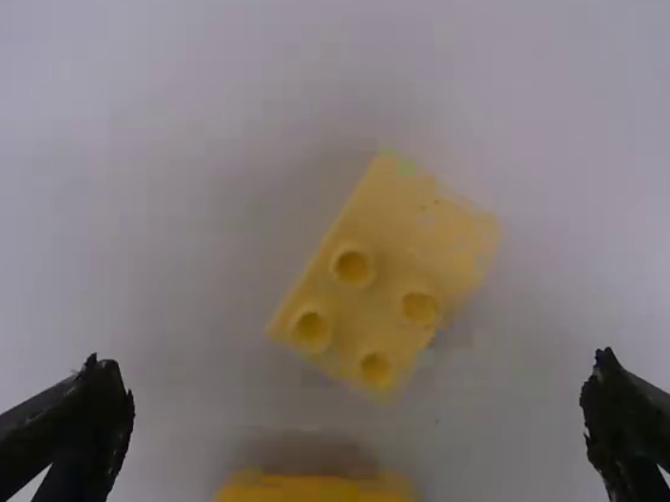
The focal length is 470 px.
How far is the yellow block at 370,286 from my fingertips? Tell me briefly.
About 21mm straight-line.
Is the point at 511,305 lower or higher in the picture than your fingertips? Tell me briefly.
In the picture, the point at 511,305 appears higher than the fingertips.
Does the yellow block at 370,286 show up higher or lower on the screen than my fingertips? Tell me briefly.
The yellow block at 370,286 is higher in the picture.
